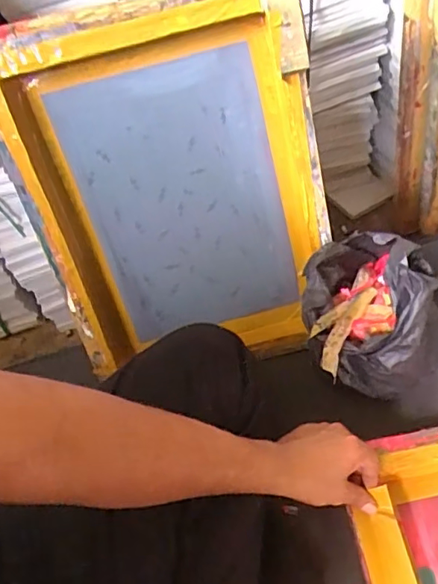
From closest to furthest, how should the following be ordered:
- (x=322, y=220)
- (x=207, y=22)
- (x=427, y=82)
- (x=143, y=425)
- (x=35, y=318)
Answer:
1. (x=143, y=425)
2. (x=207, y=22)
3. (x=322, y=220)
4. (x=427, y=82)
5. (x=35, y=318)

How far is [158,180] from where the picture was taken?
67.7cm

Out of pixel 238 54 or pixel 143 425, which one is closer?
pixel 143 425

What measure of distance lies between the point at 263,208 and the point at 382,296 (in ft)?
0.631

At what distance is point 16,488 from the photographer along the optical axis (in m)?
0.385

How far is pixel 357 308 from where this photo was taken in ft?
2.071

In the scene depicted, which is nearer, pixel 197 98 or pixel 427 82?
pixel 197 98

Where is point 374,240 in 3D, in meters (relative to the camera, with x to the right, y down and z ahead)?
(0.197, -0.065, 0.675)

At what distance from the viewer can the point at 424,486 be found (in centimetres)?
60.7

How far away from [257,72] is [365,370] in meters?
0.366

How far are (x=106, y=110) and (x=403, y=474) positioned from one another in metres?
0.537

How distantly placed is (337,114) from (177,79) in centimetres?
47.9

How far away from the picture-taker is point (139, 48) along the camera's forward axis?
23.44 inches

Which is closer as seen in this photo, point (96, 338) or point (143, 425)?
point (143, 425)

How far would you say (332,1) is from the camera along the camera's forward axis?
2.855 ft

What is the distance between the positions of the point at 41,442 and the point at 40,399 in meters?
0.030

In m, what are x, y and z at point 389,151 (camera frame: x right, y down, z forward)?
(0.339, -0.278, 1.063)

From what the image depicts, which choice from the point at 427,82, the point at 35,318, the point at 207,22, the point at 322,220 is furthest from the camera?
the point at 35,318

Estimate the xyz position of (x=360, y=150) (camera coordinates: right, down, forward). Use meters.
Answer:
(0.283, -0.280, 1.070)

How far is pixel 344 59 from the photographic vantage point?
0.950 metres

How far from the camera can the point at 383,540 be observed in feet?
1.850

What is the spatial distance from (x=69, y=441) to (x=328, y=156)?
2.776 ft

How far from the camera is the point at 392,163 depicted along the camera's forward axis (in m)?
1.071
